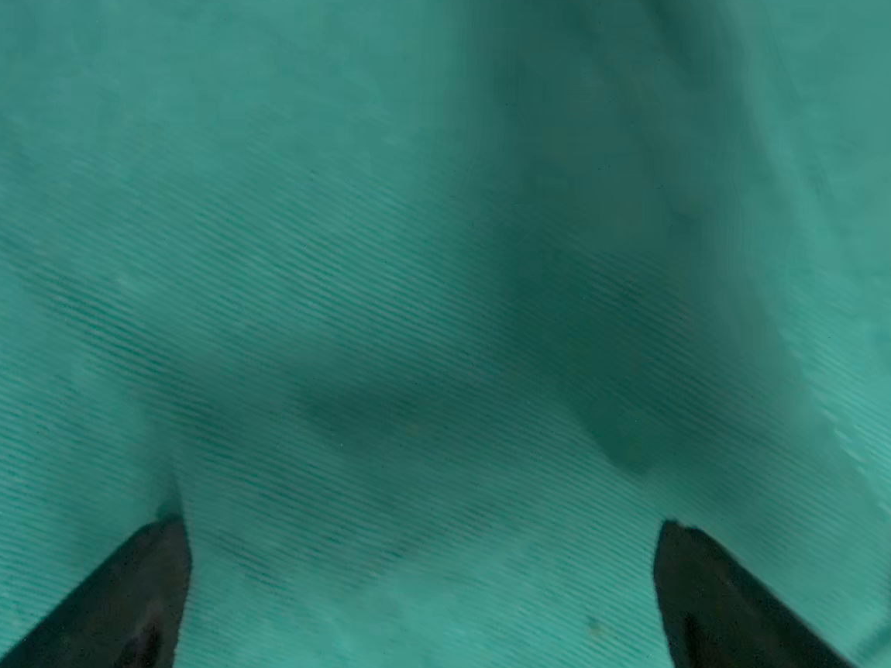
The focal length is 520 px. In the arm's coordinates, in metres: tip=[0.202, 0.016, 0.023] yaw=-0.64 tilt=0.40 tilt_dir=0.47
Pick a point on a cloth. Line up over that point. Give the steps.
Cloth: at (451, 190)
Going straight down, the gripper lands at: (421, 510)
Gap right in the image ≈ 0.006 m
Gap up in the image ≈ 0.062 m
Image right, in the arm's axes = (cos(yaw), sin(yaw)) = (cos(-0.64), sin(-0.64)) = (0.802, -0.597)
Image up, in the arm's axes = (-sin(yaw), cos(yaw)) = (0.597, 0.802)
Move = gap right × image right + gap up × image up = 0.006 × (0.802, -0.597) + 0.062 × (0.597, 0.802) = (0.042, 0.046) m
Target = tip + move = (0.202, 0.016) + (0.042, 0.046) = (0.244, 0.062) m
Distance to move = √(0.042² + 0.046²) = 0.062 m
Lined up before the move (within 0.02 m)? 0.062 ≥ 0.02, so no
